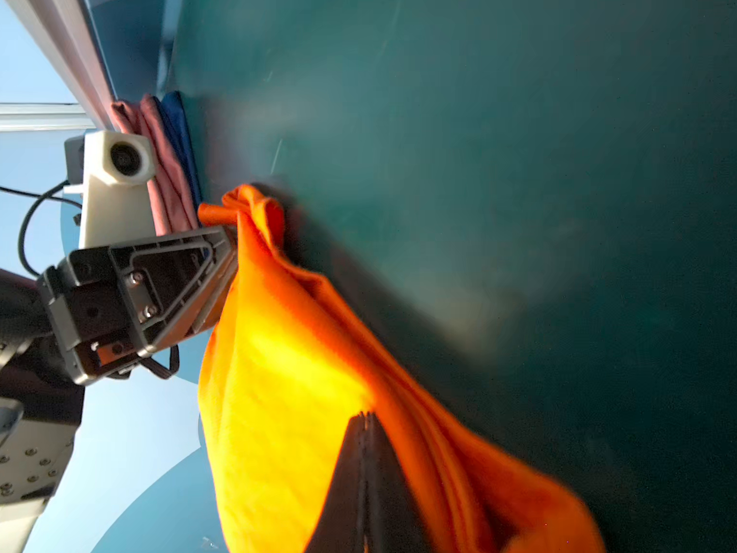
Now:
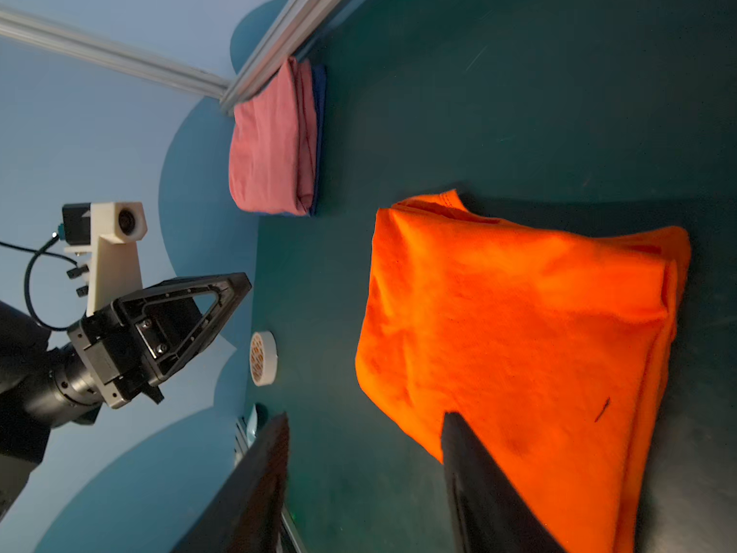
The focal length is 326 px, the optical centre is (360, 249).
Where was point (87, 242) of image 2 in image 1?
moved
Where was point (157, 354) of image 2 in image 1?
moved
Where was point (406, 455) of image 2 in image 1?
out of view
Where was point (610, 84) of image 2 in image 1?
[436, 333]
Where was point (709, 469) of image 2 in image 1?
out of view
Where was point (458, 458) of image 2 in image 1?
on the gripper
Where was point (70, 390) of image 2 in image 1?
moved
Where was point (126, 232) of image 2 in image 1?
moved
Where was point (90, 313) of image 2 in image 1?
moved
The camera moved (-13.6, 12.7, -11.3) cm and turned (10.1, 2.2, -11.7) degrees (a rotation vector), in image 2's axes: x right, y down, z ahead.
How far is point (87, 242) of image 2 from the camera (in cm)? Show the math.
Same point in image 1: it moved, so can't triangulate
Depth ≈ 24.6 cm
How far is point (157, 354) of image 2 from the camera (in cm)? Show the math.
Same point in image 1: it moved, so can't triangulate
Depth ≈ 23.5 cm
